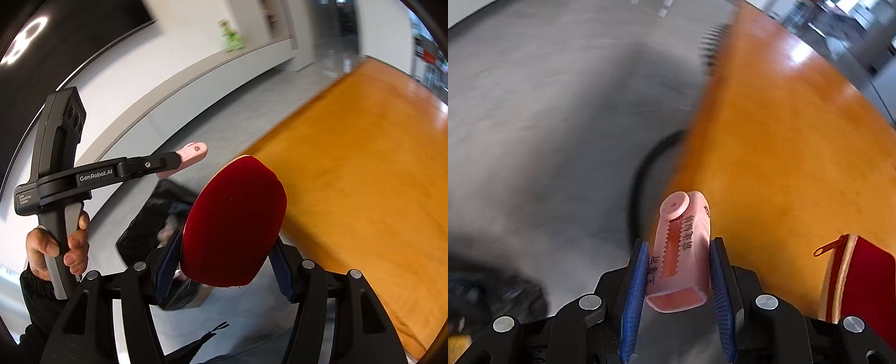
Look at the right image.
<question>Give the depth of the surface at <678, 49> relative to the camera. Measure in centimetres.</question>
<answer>123.3 cm</answer>
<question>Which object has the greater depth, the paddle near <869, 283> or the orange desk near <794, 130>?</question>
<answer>the orange desk</answer>
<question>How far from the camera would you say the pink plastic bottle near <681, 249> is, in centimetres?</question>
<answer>10.4 cm</answer>
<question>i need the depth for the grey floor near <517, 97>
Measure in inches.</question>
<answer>27.9 in</answer>
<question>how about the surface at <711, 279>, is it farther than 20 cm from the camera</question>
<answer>no</answer>
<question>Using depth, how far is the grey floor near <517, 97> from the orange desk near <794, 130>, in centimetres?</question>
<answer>72.5 cm</answer>
